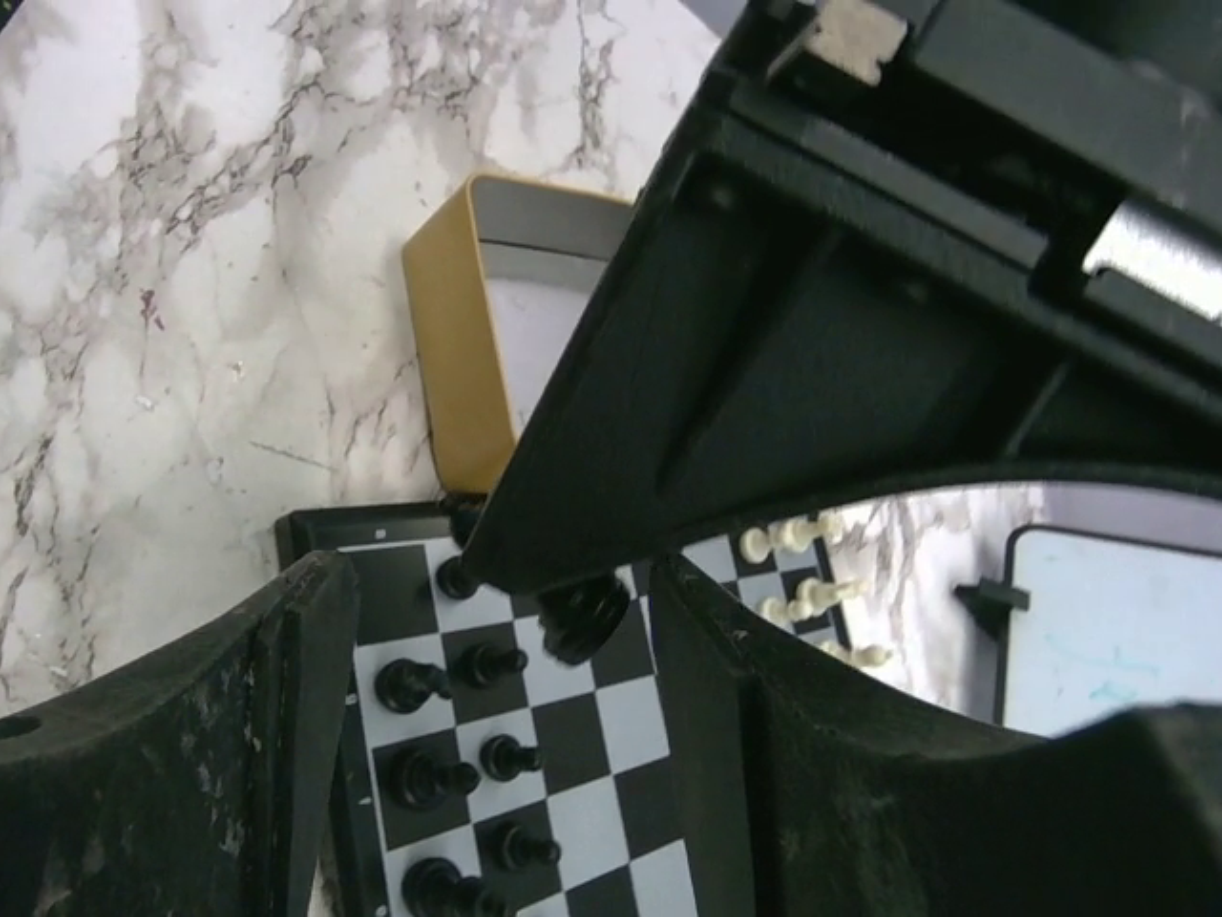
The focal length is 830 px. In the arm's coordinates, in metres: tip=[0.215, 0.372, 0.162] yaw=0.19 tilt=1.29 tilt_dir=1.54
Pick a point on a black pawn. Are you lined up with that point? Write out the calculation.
Black pawn: at (407, 679)
Where the gripper would land if lowered vertically: (498, 569)
Gap right in the image ≈ 0.049 m (measured in the arm's xy plane; from this camera angle, the point appears left of the landing spot)
Gap up in the image ≈ -0.007 m
Image right, in the arm's axes = (cos(yaw), sin(yaw)) = (cos(0.19), sin(0.19)) = (0.982, 0.189)
Image up, in the arm's axes = (-sin(yaw), cos(yaw)) = (-0.189, 0.982)
Move = gap right * image right + gap up * image up = 0.049 * (0.982, 0.189) + (-0.007) * (-0.189, 0.982) = (0.049, 0.002) m
New position = tip + move = (0.215, 0.372) + (0.049, 0.002) = (0.264, 0.374) m
Distance to move = sqrt(0.049^2 + 0.002^2) = 0.049 m
Lined up (within 0.02 m)? 0.049 >= 0.02, so no
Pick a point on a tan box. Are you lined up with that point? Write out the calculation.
Tan box: at (508, 253)
Where the gripper would land if lowered vertically: (498, 569)
Gap right in the image ≈ 0.099 m
Gap up in the image ≈ 0.181 m
Image right, in the arm's axes = (cos(yaw), sin(yaw)) = (cos(0.19), sin(0.19)) = (0.982, 0.189)
Image up, in the arm's axes = (-sin(yaw), cos(yaw)) = (-0.189, 0.982)
Move = gap right * image right + gap up * image up = 0.099 * (0.982, 0.189) + 0.181 * (-0.189, 0.982) = (0.063, 0.196) m
New position = tip + move = (0.215, 0.372) + (0.063, 0.196) = (0.278, 0.568) m
Distance to move = sqrt(0.063^2 + 0.196^2) = 0.206 m
Lined up (within 0.02 m)? 0.206 >= 0.02, so no
